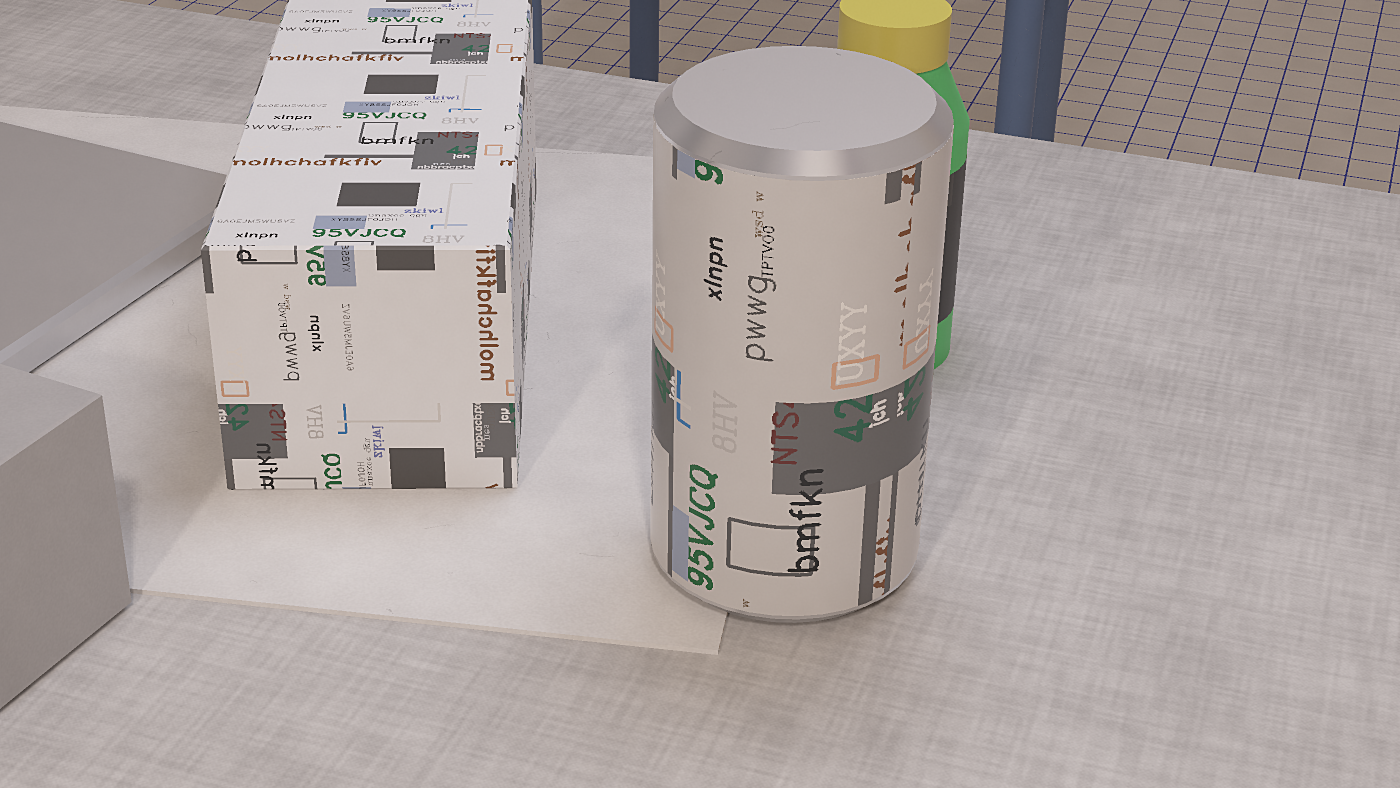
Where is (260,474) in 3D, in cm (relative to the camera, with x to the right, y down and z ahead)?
(-11.2, 2.1, 56.1)

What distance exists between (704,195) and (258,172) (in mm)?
151

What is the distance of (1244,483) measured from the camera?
22.73 inches

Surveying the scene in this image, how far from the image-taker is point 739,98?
480mm

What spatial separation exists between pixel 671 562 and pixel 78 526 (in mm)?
137

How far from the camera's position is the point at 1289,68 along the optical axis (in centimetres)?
260.0

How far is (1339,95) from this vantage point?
8.309 feet

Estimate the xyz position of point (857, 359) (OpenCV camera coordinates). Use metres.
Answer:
(0.034, -0.008, 0.480)

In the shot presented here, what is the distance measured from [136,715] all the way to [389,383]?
107mm

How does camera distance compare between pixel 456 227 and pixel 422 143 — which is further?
pixel 422 143

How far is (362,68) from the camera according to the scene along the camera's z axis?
624 mm

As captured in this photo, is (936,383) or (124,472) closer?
(124,472)

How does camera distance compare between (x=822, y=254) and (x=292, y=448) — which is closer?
(x=822, y=254)

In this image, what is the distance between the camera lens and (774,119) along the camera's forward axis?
470mm

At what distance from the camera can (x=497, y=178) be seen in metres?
0.563

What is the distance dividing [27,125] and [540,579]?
326mm

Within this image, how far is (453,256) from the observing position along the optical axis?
1.742 ft
